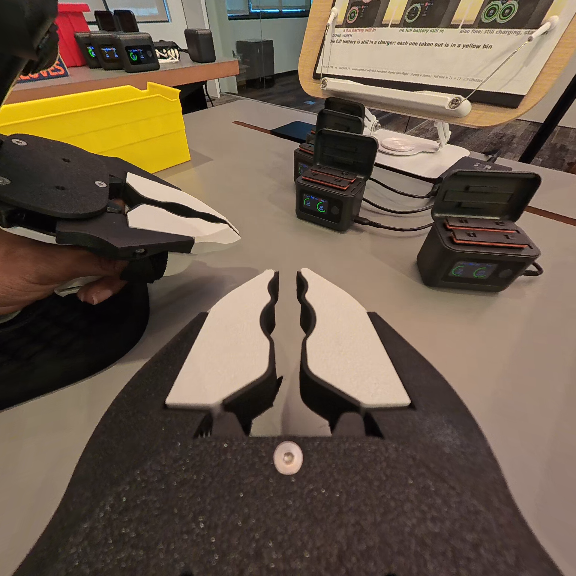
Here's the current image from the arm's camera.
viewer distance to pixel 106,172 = 6.3 in
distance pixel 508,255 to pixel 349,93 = 12.5 in
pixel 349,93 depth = 14.0 in
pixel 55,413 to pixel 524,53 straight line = 21.1 in
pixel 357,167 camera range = 11.4 in
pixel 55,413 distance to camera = 6.6 in
